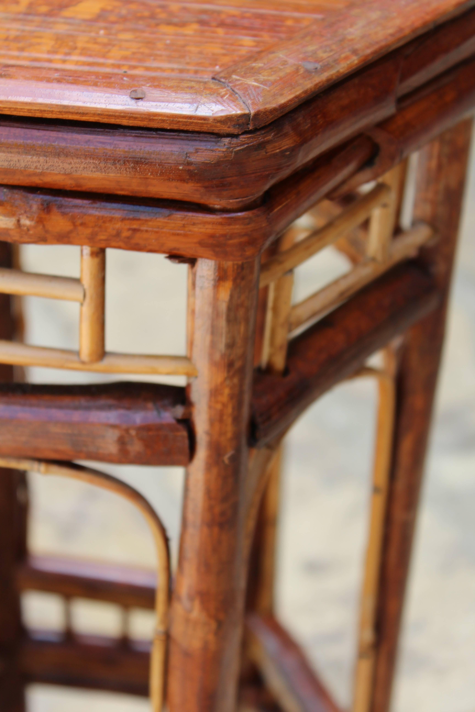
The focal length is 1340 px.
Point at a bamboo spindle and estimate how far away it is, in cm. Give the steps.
Position in the image: (358, 278)
Edges: (290, 325), (431, 229)
Size in pixels = sqrt((431 - 290)^2 + (325 - 229)^2) = 171 px
Physical size ≈ 9.7 cm
Distance = focal length * physical size / size in pixels = 1340 * 9.7 / 171 = 76.0 cm
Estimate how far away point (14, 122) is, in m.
0.60
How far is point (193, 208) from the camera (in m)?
0.62
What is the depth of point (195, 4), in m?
0.69
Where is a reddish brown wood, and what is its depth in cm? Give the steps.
Position in the image: (339, 347)
Edges: (252, 422), (424, 274)
Size in pixels = sqrt((424 - 252)^2 + (422 - 274)^2) = 227 px
Physical size ≈ 12.9 cm
Distance = focal length * physical size / size in pixels = 1340 * 12.9 / 227 = 76.1 cm
